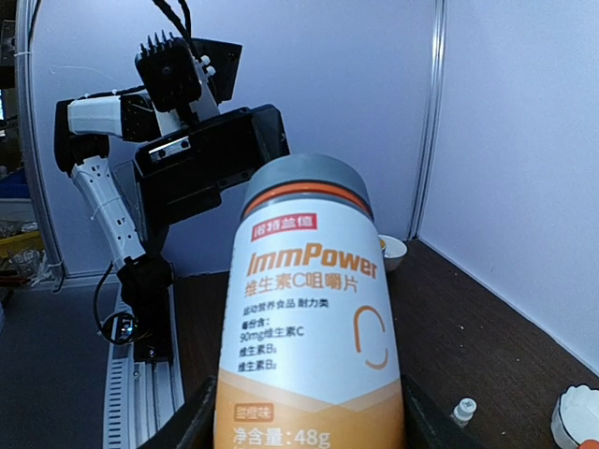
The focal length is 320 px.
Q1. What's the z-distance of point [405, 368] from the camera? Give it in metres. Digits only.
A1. 0.478

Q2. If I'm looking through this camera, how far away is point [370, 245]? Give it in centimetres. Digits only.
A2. 9.1

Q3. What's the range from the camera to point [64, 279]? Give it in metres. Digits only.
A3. 0.605

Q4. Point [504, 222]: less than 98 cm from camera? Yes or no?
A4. yes

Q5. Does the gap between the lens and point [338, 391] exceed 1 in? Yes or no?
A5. yes

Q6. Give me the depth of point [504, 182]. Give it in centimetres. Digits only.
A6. 65.3

